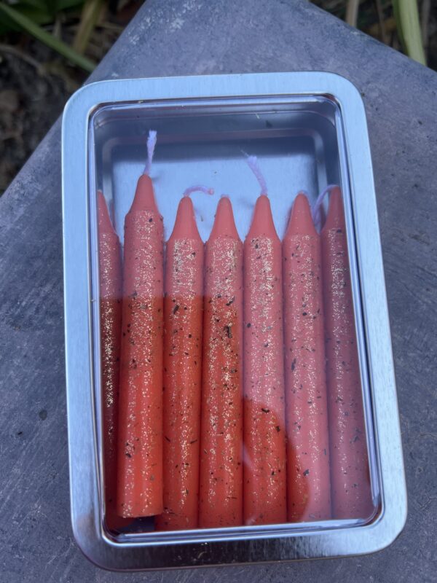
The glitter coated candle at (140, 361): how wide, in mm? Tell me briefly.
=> I'd say 11 millimeters.
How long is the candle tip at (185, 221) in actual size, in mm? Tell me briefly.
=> Somewhere around 12 millimeters.
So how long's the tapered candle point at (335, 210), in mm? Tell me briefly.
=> I'd guess 12 millimeters.
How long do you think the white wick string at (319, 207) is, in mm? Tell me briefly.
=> About 14 millimeters.
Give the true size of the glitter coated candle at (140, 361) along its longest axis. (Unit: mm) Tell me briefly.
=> close to 97 millimeters
